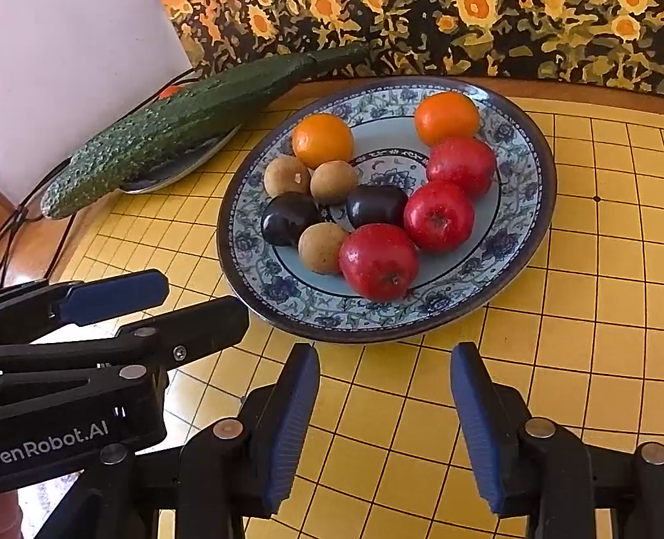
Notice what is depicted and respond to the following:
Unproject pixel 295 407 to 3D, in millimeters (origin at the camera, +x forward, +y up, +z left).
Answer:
(90, -32, 9)

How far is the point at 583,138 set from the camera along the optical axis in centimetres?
18.3

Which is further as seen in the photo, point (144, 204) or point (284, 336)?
point (144, 204)

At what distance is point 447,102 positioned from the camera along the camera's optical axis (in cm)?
18.3

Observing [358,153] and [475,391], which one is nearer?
[475,391]

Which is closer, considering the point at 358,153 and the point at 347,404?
the point at 347,404

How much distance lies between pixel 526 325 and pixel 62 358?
6.48 inches

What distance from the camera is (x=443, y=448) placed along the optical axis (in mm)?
134

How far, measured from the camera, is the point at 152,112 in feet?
0.901

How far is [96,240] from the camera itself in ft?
0.964

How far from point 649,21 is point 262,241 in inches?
10.75

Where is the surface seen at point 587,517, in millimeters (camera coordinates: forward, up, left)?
(45, -42, -40)

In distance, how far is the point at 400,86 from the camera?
0.231 meters

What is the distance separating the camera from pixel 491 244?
0.162 meters

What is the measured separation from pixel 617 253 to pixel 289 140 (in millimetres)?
198

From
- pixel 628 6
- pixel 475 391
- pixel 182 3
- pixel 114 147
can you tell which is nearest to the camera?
pixel 475 391

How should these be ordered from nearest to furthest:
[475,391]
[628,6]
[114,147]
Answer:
1. [475,391]
2. [628,6]
3. [114,147]

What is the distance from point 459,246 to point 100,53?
441 mm

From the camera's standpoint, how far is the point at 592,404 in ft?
0.394

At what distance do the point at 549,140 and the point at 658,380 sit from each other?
14.3 cm

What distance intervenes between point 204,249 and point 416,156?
13.8 cm

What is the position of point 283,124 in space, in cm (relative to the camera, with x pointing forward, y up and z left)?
(24.4, 9.3, 3.3)

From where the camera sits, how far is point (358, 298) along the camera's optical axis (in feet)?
0.569
